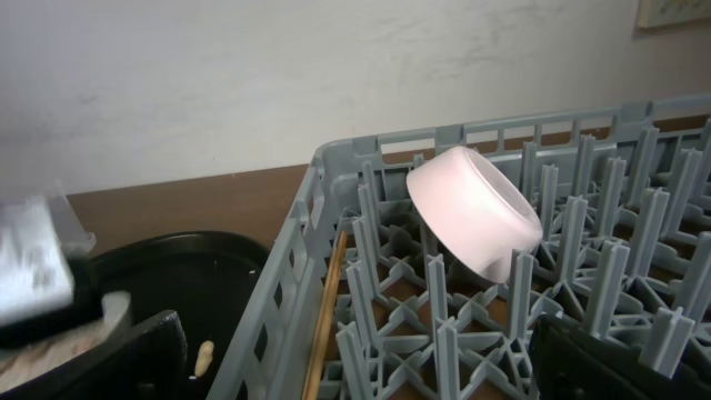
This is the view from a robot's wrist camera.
measured fingertip distance to the wooden chopstick at [324, 322] = 7.9 inches
measured fingertip distance to the white bowl at [478, 212] = 7.3 inches
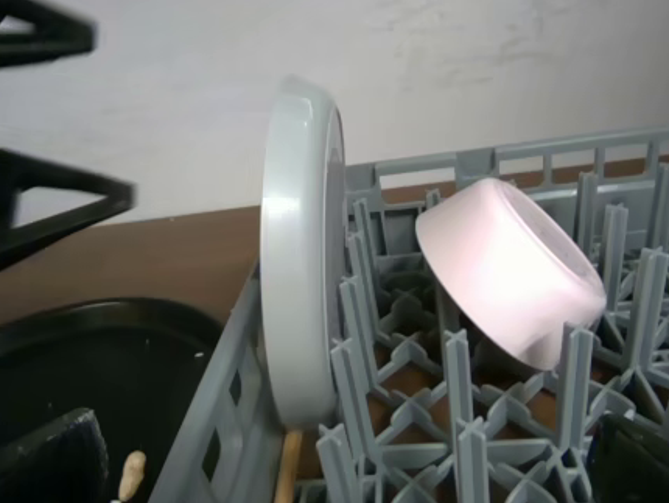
measured fingertip distance to the white bowl at [515, 271] = 7.3 inches
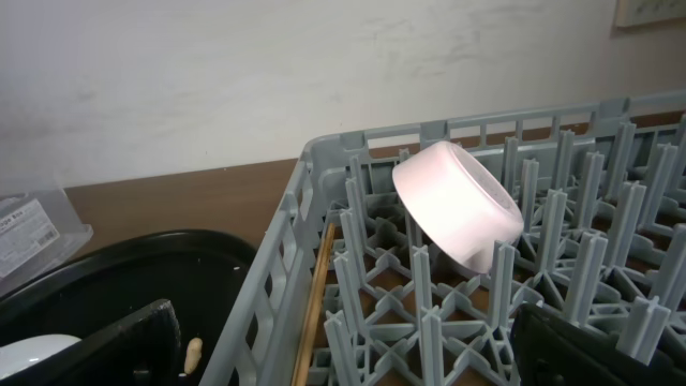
measured fingertip distance to the grey rack at [594, 182] = 12.7 inches
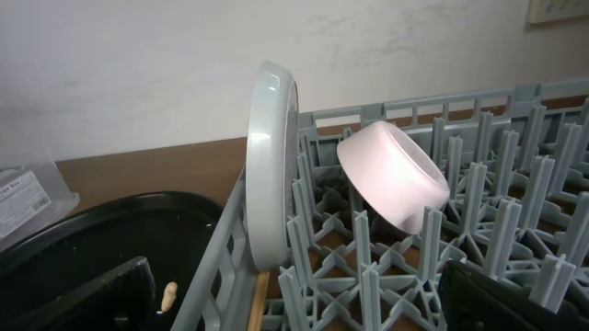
measured fingertip distance to the grey rack at [508, 153] = 12.6 inches
